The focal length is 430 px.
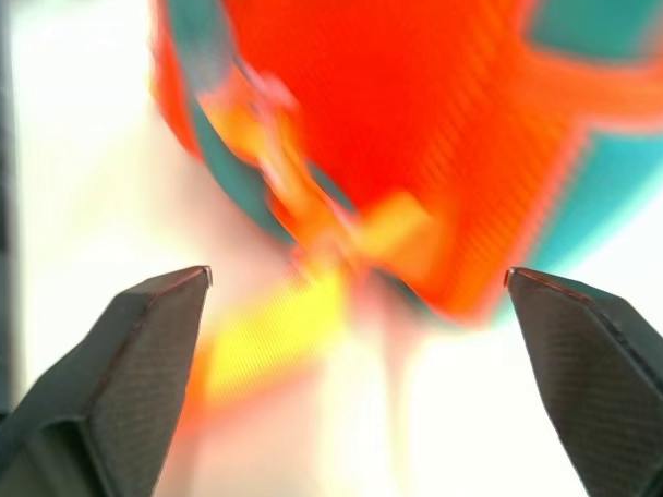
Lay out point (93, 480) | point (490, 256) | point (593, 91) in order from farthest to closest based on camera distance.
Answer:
point (490, 256) → point (593, 91) → point (93, 480)

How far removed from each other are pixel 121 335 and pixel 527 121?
95 mm

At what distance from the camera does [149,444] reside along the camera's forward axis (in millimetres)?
69

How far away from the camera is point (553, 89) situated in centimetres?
9.5

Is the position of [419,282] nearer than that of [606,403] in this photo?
No

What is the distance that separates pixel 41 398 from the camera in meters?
0.059

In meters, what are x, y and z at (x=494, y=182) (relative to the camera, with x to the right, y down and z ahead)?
(0.041, -0.017, 0.109)

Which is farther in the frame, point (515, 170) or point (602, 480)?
point (515, 170)

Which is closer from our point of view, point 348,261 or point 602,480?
point 602,480

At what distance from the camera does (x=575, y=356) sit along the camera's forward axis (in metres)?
0.075

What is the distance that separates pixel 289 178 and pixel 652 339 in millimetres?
96

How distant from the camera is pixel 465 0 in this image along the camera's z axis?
3.66 inches

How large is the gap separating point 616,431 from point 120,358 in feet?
0.246

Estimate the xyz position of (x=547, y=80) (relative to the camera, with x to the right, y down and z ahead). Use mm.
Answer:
(48, -37, 95)

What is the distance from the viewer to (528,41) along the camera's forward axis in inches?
3.63

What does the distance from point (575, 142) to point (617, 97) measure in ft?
0.039

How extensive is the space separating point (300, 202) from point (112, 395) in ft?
0.271

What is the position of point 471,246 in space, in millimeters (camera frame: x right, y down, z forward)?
(40, 0, 122)

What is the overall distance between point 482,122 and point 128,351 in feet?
0.298

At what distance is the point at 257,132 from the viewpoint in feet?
0.426

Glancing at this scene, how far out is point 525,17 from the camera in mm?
90

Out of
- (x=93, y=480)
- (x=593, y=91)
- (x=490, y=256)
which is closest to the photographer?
(x=93, y=480)

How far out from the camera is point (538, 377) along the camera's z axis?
89 mm
